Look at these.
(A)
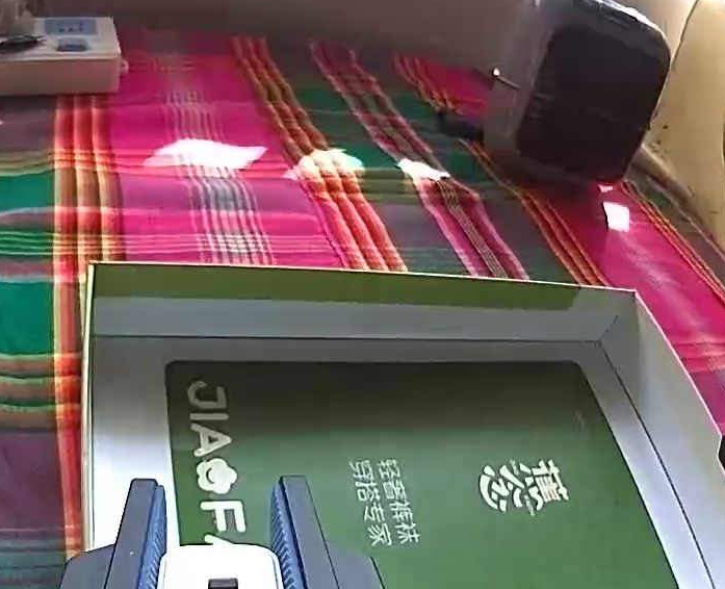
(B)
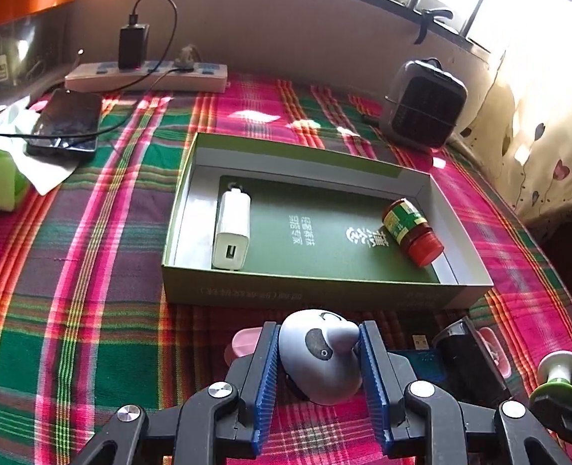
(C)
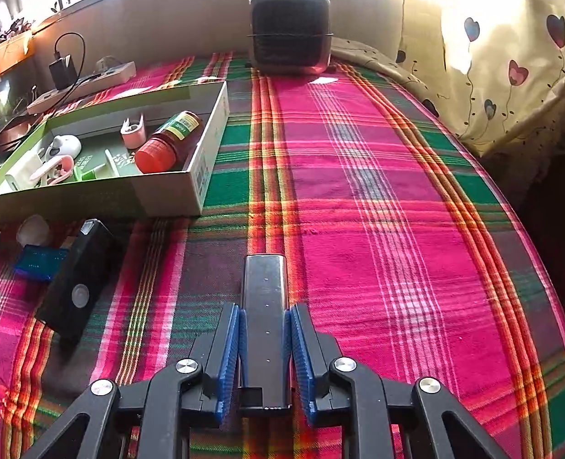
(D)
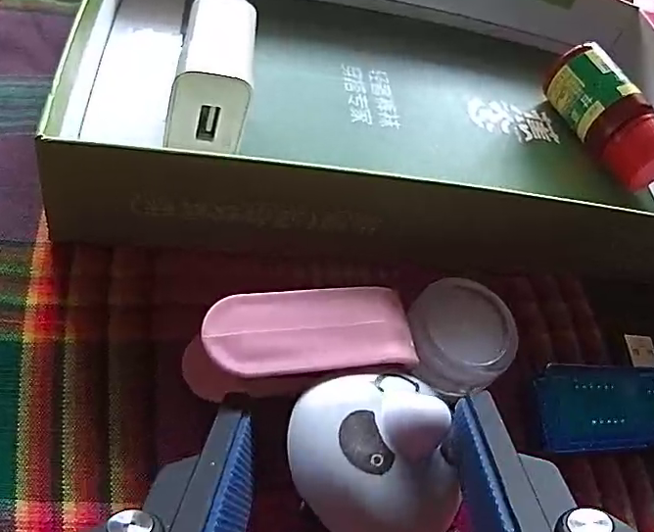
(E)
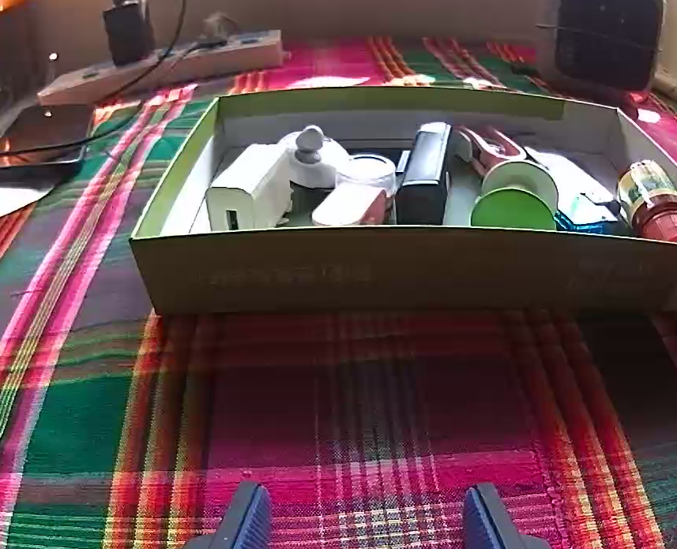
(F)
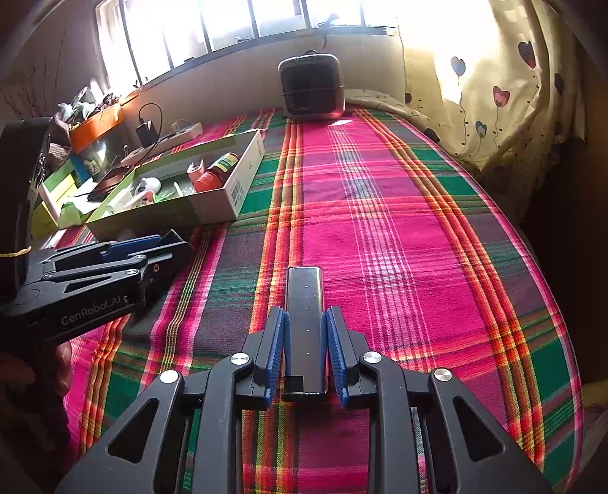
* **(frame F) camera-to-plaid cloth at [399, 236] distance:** 16 cm
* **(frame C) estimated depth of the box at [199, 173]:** 17 cm
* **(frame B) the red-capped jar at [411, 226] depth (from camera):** 24 cm
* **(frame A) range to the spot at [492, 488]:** 22 cm
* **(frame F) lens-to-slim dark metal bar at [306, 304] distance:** 12 cm
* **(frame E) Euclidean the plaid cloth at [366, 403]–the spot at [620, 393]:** 9 cm
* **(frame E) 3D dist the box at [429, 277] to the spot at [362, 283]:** 2 cm
